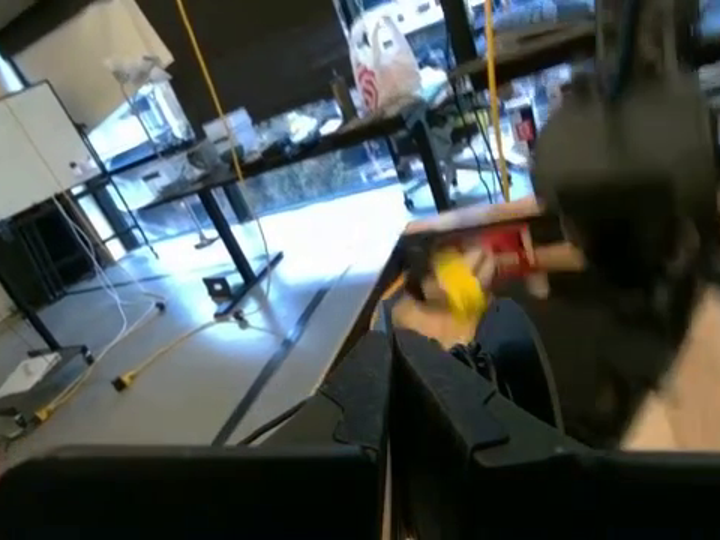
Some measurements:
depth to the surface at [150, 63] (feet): 11.6
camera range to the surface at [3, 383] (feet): 9.3
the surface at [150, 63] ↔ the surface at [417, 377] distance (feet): 13.5
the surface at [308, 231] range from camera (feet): 12.3
